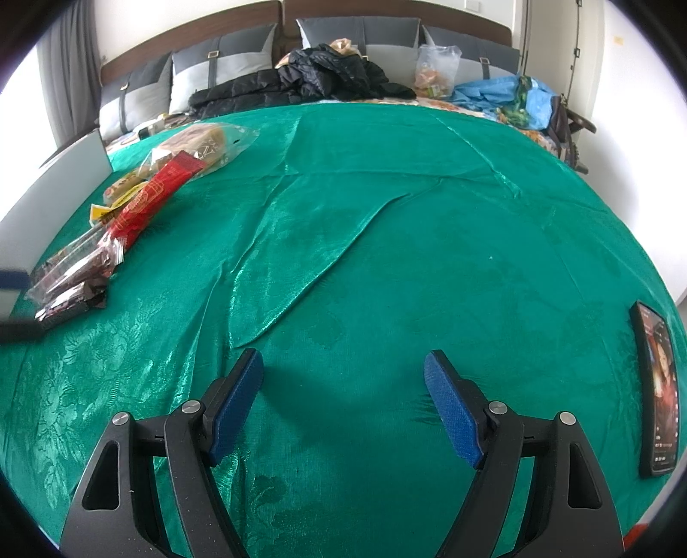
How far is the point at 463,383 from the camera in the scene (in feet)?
0.27

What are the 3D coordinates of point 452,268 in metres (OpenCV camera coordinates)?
(0.071, -0.010, 0.158)

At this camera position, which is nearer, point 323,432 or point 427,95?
point 323,432

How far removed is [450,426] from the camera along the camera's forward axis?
0.08 metres

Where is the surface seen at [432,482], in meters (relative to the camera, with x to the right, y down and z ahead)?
(0.038, 0.083, 0.083)

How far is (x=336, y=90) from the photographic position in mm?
739

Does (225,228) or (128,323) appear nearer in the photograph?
(128,323)

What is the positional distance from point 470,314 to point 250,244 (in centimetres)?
14.6

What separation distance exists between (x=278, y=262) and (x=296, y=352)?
6.3 cm

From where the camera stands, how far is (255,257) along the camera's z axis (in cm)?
16.5

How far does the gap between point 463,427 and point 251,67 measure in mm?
1382

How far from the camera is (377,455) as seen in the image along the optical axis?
9.3cm

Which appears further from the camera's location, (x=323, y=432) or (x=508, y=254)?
(x=508, y=254)

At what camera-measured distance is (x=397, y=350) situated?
12.4cm

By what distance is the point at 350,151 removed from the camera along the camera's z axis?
0.27m

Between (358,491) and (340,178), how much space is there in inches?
9.13

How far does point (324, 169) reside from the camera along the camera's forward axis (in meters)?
0.24
